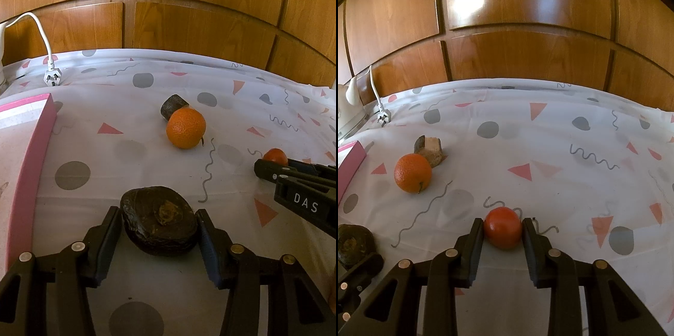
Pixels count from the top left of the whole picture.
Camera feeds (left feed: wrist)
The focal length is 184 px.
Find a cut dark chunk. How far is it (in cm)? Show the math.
Position in the image: (174, 105)
Opposite edges: (161, 114), (183, 98)
Span in the image = √((183 − 161)² + (114 − 98)²) = 27 px
Actual span ≈ 2.9 cm
Distance = focal length × actual span / span in the image = 184 × 2.9 / 27 = 19.8 cm
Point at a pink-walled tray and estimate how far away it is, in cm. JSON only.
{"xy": [30, 171], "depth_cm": 11.0}
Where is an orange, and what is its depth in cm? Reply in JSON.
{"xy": [186, 128], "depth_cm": 15.8}
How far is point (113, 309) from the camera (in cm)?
7.6
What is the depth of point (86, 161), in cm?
14.9
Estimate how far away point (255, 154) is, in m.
0.188
